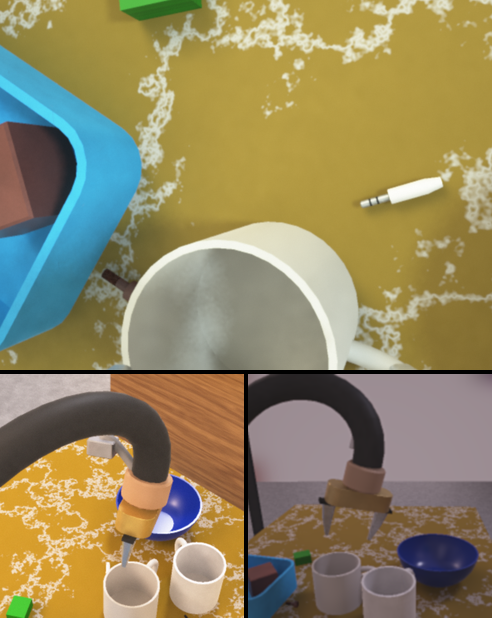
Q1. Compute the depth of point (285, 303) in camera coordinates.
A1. 0.264 metres

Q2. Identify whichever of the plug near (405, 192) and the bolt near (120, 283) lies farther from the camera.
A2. The bolt

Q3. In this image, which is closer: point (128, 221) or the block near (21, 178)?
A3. The block near (21, 178)

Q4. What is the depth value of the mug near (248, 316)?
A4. 0.270 metres

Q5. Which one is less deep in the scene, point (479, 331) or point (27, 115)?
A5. Point (479, 331)

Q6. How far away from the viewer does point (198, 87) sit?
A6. 0.280 metres

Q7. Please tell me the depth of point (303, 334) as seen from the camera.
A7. 0.262 metres

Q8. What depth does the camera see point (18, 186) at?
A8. 0.253 metres

